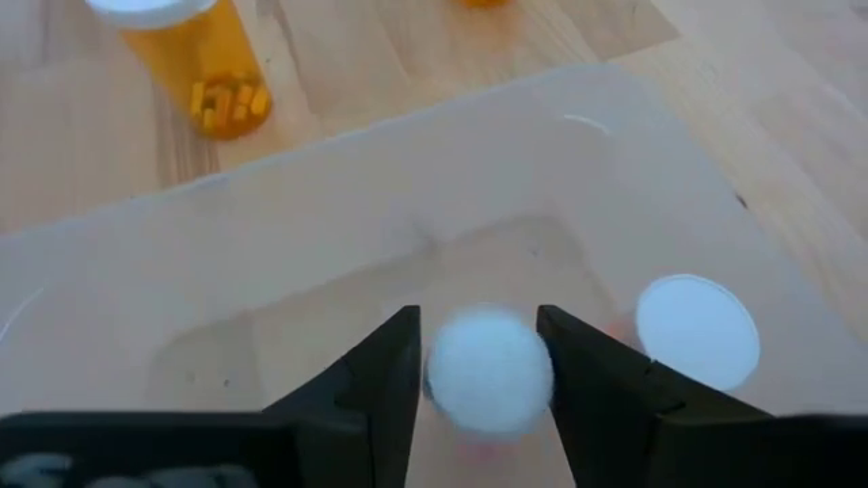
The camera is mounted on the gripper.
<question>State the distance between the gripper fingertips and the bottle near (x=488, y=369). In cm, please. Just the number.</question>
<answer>2.0</answer>
